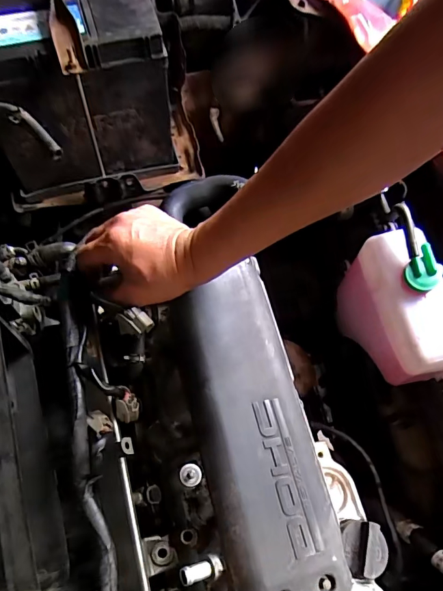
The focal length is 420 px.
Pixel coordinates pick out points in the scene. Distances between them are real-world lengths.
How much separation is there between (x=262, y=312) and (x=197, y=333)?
0.262 feet

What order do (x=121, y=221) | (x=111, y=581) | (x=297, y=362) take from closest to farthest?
(x=111, y=581) < (x=121, y=221) < (x=297, y=362)

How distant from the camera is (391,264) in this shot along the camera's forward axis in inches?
20.76

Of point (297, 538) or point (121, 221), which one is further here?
point (121, 221)

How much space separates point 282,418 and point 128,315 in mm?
178

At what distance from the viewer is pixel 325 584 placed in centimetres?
33.3

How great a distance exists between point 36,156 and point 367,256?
0.461 metres

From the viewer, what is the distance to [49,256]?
0.590 m

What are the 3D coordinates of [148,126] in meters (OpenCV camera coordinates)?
(-0.104, -0.232, 0.657)

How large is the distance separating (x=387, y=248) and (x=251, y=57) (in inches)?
16.83

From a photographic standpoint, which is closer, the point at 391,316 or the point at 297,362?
the point at 391,316

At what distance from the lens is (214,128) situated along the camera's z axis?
2.776 feet

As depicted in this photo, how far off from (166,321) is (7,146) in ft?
1.139

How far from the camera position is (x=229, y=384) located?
1.282 ft

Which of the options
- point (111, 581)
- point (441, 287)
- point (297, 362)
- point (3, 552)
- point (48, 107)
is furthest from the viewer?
point (297, 362)

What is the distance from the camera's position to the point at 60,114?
0.571 meters

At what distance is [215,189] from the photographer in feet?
2.218

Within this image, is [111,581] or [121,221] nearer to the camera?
[111,581]

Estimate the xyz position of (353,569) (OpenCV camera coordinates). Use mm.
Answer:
(125, 260, 355)

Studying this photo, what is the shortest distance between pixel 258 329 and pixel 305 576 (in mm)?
237

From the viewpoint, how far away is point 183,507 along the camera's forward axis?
37.1 centimetres

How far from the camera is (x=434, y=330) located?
0.480 meters

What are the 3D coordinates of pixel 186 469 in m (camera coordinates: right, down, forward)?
(-0.031, 0.159, 0.355)
